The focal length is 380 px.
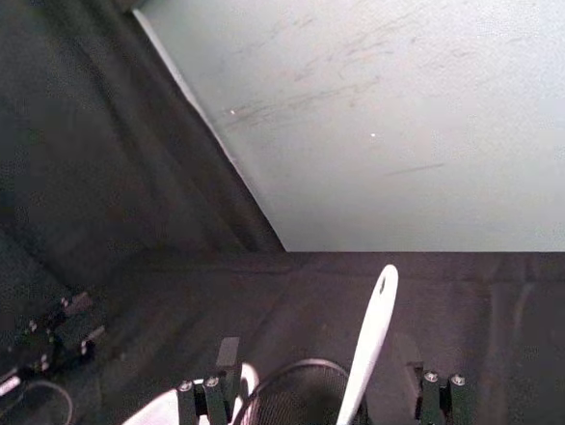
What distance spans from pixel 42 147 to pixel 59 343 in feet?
1.765

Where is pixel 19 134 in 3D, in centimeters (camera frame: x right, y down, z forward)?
(-55.5, -16.5, 80.7)

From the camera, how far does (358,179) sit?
82.6cm

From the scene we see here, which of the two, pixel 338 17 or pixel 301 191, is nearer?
pixel 338 17

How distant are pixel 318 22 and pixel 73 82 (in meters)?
0.558

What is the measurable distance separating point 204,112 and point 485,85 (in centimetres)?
64.0

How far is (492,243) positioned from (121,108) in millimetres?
867

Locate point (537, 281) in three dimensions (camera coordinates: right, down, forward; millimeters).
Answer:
(233, 63, 338)

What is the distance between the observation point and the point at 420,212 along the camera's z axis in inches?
31.26

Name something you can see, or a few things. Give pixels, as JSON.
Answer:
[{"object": "spoon", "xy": [369, 348]}]

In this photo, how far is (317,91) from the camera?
74.5 centimetres

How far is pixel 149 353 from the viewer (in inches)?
21.96

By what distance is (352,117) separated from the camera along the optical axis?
0.739 meters

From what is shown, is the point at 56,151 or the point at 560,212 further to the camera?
the point at 56,151

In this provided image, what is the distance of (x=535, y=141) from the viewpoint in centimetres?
58.9

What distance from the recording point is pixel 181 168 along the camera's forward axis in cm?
97.3

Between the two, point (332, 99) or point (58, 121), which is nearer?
point (332, 99)

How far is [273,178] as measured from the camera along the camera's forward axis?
97.1cm
